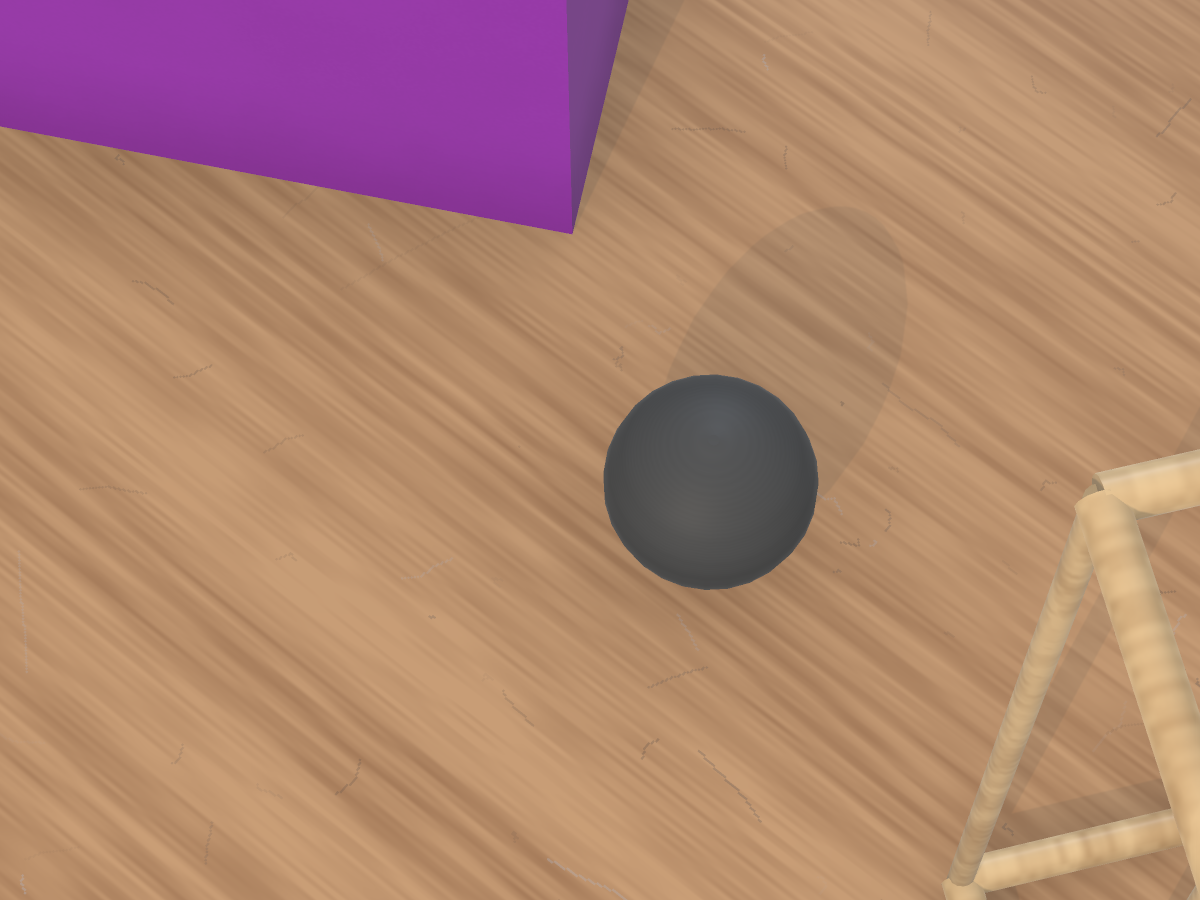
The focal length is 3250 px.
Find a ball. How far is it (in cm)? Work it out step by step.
Location: (710, 482)
Edges: (635, 406), (786, 557)
Span in the image = √((786 - 635)² + (557 - 406)²) = 214 px
Physical span ≈ 3.9 cm
Depth = focal length × physical span / span in the image = 3250 × 3.9 / 214 = 59.2 cm
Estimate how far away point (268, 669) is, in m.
0.610
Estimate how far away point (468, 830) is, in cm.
59.7
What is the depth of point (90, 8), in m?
0.601
